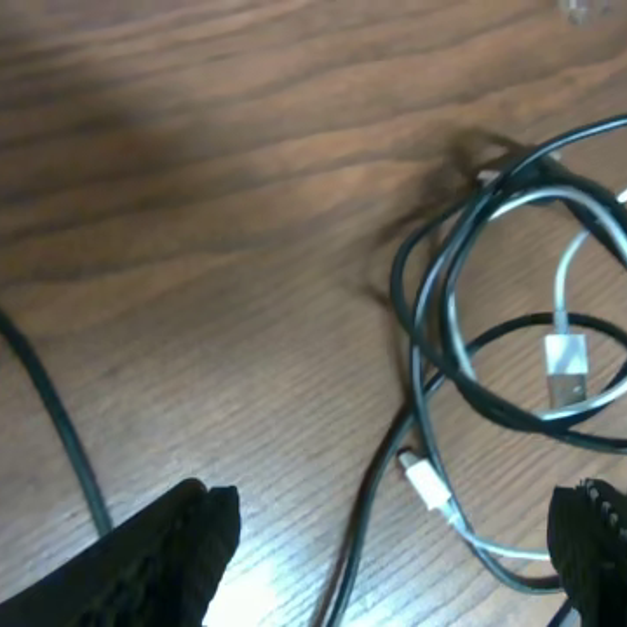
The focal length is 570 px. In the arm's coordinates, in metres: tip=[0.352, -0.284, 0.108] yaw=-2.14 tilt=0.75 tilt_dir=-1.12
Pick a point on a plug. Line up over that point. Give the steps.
Plug: at (563, 347)
Spot straight below the gripper: (247, 458)
Error right in the picture ~ 0.090 m
Error up in the picture ~ 0.039 m
Picture right, in the arm's axes = (cos(yaw), sin(yaw)) = (cos(-2.14), sin(-2.14)) = (-0.539, -0.842)
Picture up, in the arm's axes = (-sin(yaw), cos(yaw)) = (0.842, -0.539)
Move = error right * picture right + error up * picture up = 0.090 * (-0.539, -0.842) + 0.039 * (0.842, -0.539) = (-0.016, -0.097) m
Target = tip + move = (0.352, -0.284) + (-0.016, -0.097) = (0.336, -0.381) m
Length of the move = sqrt((-0.016)**2 + (-0.097)**2) = 0.098 m
Lined up already (within 0.02 m)? 0.098 >= 0.02, so no
